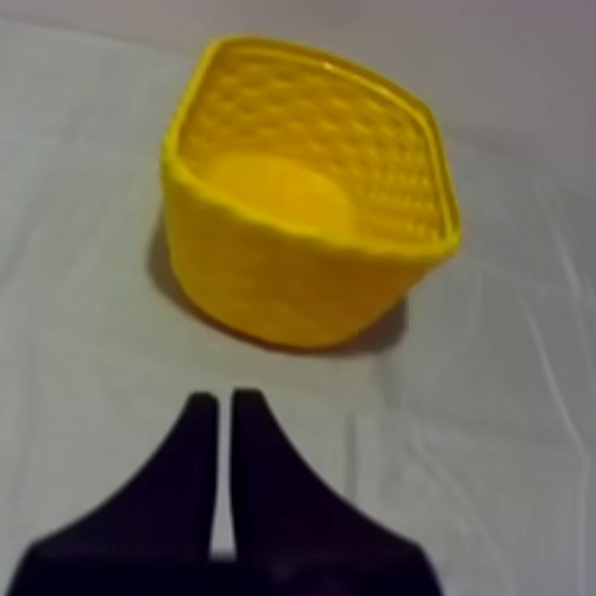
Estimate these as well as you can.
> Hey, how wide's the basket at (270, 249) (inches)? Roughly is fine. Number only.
6
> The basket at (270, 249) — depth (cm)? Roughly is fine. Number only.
32
